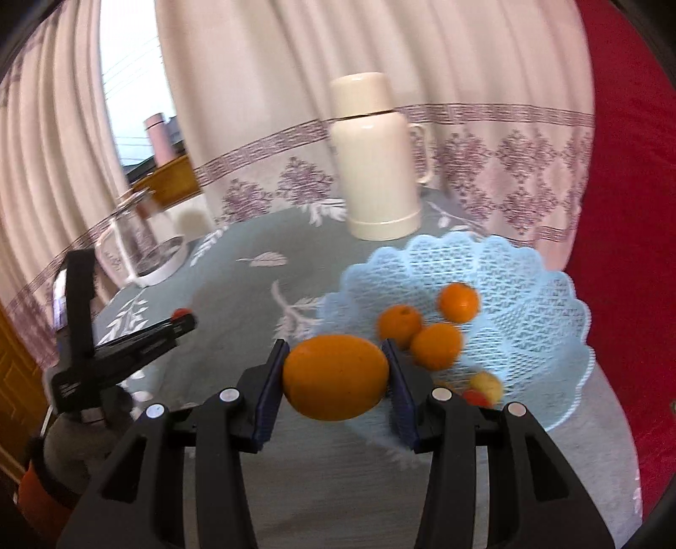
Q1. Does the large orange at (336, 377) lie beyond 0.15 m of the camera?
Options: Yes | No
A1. No

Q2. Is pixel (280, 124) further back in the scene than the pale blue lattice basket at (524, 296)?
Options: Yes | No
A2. Yes

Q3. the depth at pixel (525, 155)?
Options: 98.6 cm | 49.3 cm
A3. 49.3 cm

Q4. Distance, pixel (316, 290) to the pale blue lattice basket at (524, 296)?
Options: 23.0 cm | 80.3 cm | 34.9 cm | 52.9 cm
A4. 23.0 cm

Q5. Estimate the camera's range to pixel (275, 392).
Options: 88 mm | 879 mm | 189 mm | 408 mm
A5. 88 mm

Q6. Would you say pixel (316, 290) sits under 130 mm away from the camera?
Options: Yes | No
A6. No

